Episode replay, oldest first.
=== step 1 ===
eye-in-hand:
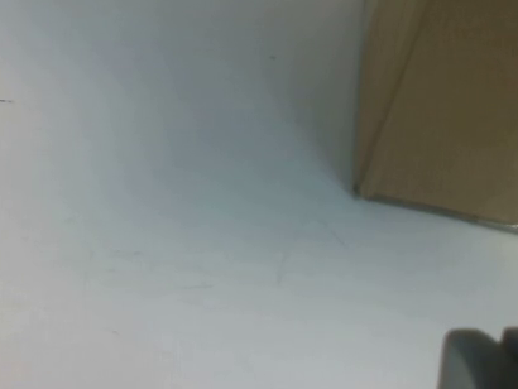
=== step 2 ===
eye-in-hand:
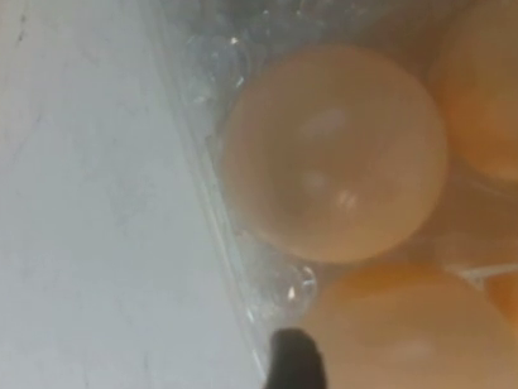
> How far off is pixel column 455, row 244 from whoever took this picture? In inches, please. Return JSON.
{"value_in": 6.6}
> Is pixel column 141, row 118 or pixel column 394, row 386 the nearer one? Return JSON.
{"value": "pixel column 394, row 386"}
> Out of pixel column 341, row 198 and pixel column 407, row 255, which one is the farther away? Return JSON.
{"value": "pixel column 407, row 255"}
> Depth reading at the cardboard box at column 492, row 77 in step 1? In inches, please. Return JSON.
{"value_in": 11.0}
